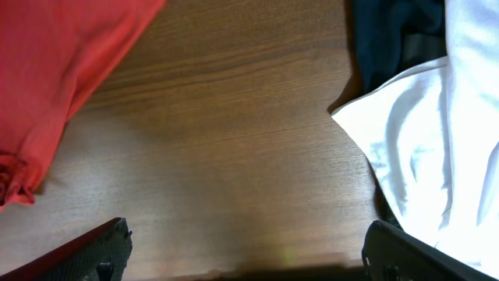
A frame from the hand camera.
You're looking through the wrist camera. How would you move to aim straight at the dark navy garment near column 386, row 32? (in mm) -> 125 right; 65 up
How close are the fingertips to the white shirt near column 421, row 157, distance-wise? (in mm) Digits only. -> 234
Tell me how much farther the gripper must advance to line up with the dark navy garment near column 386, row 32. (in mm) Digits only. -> 176
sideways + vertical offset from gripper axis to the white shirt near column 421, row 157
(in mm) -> 173 right; 49 down
